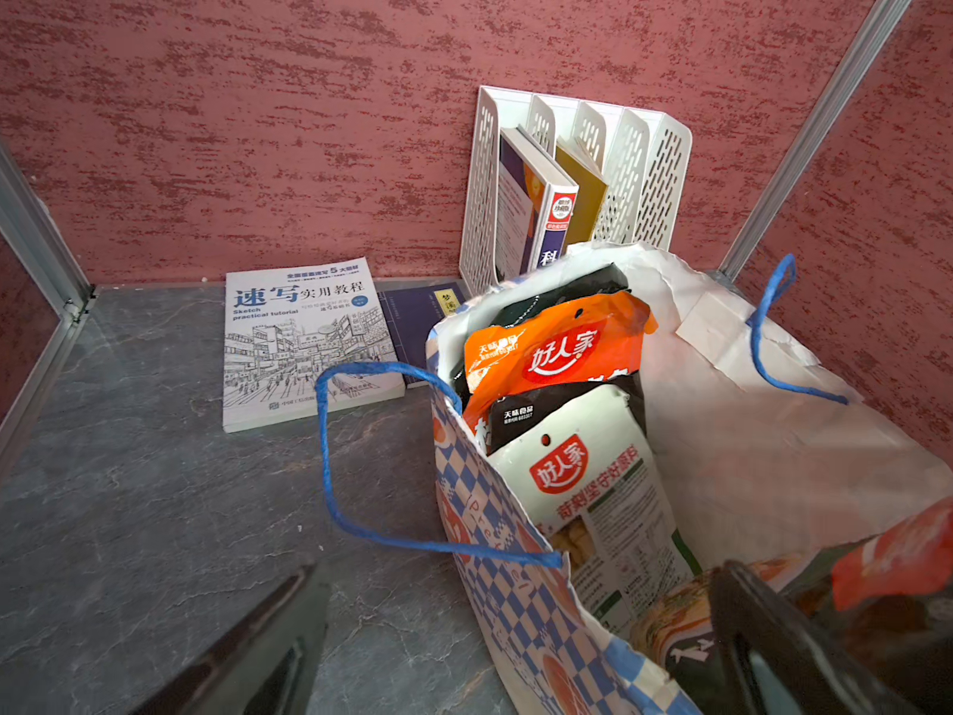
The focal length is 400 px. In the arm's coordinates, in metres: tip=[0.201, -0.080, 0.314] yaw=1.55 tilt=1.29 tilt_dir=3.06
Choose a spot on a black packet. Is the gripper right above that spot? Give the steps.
Black packet: pixel (518, 413)
Where the gripper would land: below the image
Gap right in the image: about 0.026 m
Gap up in the image: about 0.152 m
Image right, in the arm's axes = (cos(yaw), sin(yaw)) = (cos(1.55), sin(1.55)) = (0.021, 1.000)
Image up, in the arm's axes = (-sin(yaw), cos(yaw)) = (-1.000, 0.021)
Move = gap right * image right + gap up * image up = 0.026 * (0.021, 1.000) + 0.152 * (-1.000, 0.021) = (-0.151, 0.029) m
New position = tip + move = (0.201, -0.080) + (-0.151, 0.029) = (0.050, -0.051) m
Distance to move = sqrt((-0.151)^2 + 0.029^2) = 0.154 m
Lined up (within 0.02 m)? 0.154 >= 0.02, so no
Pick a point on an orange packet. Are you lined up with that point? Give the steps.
Orange packet: pixel (581, 344)
Where the gripper would land: below the image
Gap right in the image: about 0.073 m
Gap up in the image: about 0.206 m
Image right, in the arm's axes = (cos(yaw), sin(yaw)) = (cos(1.55), sin(1.55)) = (0.021, 1.000)
Image up, in the arm's axes = (-sin(yaw), cos(yaw)) = (-1.000, 0.021)
Move = gap right * image right + gap up * image up = 0.073 * (0.021, 1.000) + 0.206 * (-1.000, 0.021) = (-0.204, 0.077) m
New position = tip + move = (0.201, -0.080) + (-0.204, 0.077) = (-0.003, -0.003) m
Distance to move = sqrt((-0.204)^2 + 0.077^2) = 0.218 m
Lined up (within 0.02 m)? 0.218 >= 0.02, so no
